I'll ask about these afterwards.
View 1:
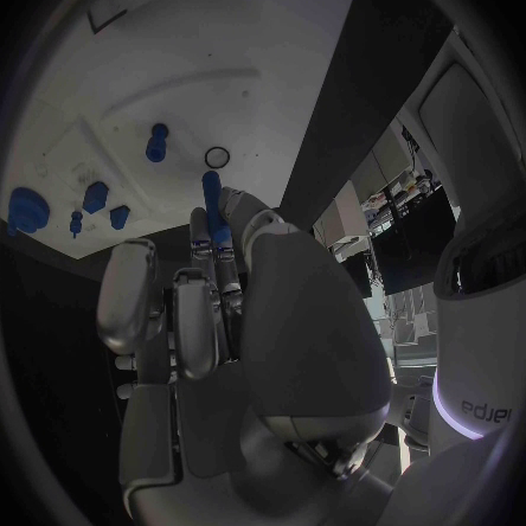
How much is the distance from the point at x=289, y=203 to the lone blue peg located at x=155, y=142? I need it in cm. Somewhere around 20 centimeters.
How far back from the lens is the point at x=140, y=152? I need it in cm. Estimated at 9 centimeters.
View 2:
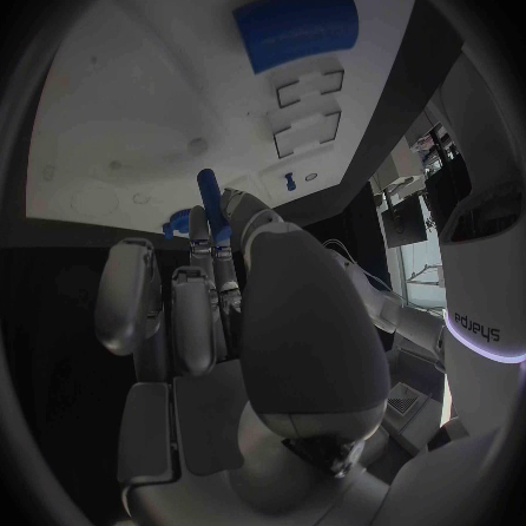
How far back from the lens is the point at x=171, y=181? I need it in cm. Estimated at 15 centimeters.
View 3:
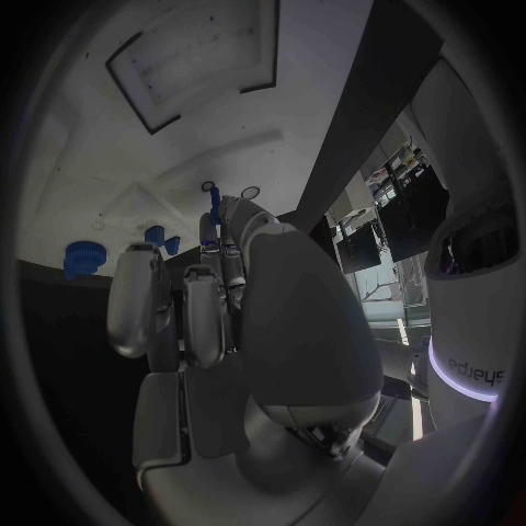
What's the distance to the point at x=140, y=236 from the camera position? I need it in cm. 14 centimeters, roughly.
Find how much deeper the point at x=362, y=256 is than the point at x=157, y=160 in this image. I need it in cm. The gap is 131 centimeters.
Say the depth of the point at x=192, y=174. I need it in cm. The point at x=192, y=174 sits about 11 centimeters away.
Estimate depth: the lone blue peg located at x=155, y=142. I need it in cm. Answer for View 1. The camera is 8 centimeters from the lone blue peg located at x=155, y=142.
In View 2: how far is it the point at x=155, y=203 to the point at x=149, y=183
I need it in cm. Estimated: 6 centimeters.
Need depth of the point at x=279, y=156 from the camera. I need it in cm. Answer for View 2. It's about 16 centimeters away.
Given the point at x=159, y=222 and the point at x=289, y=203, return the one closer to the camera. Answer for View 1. Should be the point at x=159, y=222.
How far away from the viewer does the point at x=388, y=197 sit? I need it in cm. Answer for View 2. That's 127 centimeters.
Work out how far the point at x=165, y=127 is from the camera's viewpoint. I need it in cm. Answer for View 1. Somewhere near 8 centimeters.
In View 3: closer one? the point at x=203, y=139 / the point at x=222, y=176 The point at x=203, y=139 is the nearer one.
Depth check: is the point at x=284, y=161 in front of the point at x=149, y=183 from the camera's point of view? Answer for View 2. no
